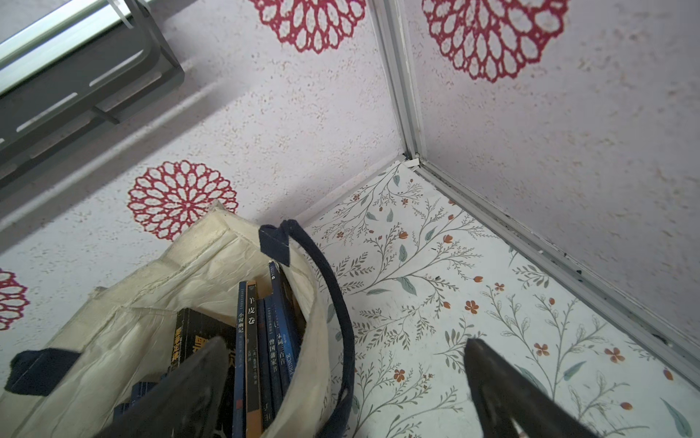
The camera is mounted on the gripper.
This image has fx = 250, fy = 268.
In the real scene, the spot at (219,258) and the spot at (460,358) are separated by 318 millimeters, point to point.
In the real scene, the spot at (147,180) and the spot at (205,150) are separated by 104 millimeters, point to point.
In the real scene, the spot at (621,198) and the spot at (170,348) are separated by 559 millimeters, point to point.
